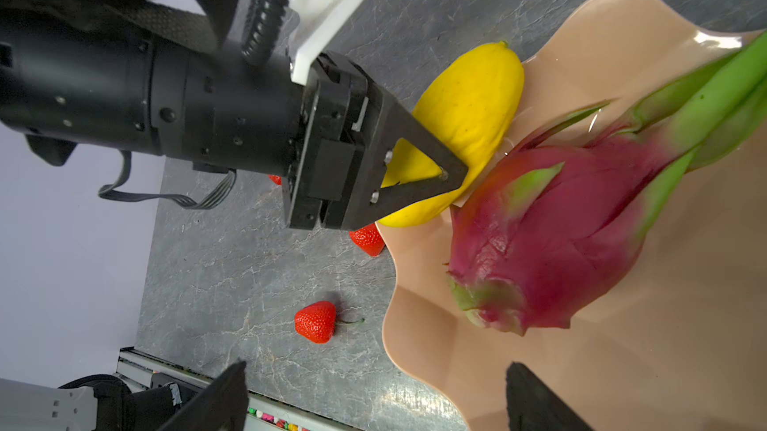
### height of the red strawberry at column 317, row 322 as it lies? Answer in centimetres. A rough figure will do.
4

